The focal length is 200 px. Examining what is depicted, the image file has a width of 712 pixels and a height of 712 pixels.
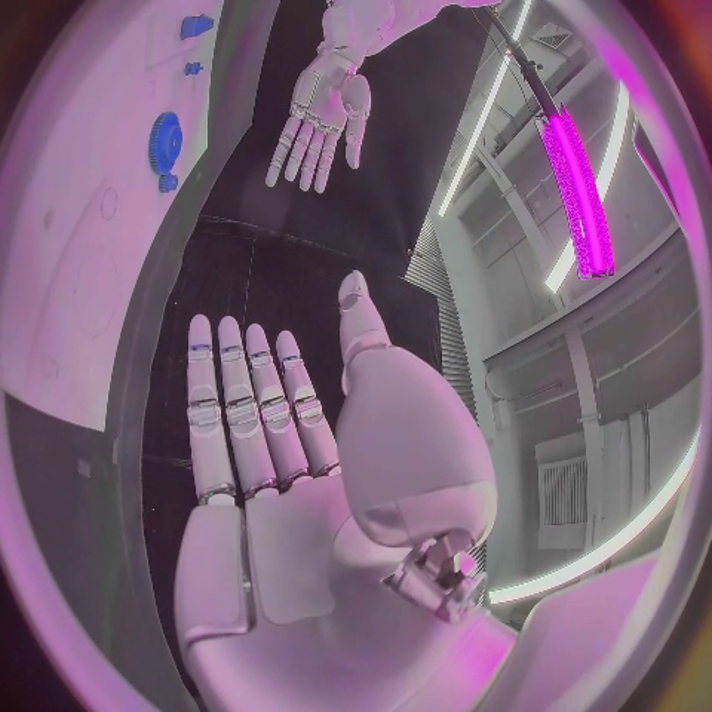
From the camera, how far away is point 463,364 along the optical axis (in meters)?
1.50

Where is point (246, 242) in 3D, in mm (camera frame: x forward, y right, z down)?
(800, -466, -416)

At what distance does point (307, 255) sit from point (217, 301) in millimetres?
464

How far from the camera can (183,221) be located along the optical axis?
250 millimetres

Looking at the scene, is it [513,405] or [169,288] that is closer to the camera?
[169,288]

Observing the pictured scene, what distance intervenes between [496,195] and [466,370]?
237.3 cm

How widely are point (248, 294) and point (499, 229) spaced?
3.20 meters

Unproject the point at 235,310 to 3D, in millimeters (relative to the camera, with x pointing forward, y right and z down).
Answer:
(714, -448, -143)

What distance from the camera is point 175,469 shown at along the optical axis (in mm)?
450

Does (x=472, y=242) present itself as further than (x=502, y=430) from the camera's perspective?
Yes

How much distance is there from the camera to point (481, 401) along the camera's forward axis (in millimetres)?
1440

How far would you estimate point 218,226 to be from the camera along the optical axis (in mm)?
740

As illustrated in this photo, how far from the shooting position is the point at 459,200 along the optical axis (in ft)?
8.71

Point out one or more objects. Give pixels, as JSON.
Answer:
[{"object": "blue gear", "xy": [165, 146]}]

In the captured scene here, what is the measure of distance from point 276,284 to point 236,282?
0.17 metres

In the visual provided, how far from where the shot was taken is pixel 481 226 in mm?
2427

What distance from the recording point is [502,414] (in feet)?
4.75

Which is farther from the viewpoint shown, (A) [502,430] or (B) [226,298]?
(A) [502,430]
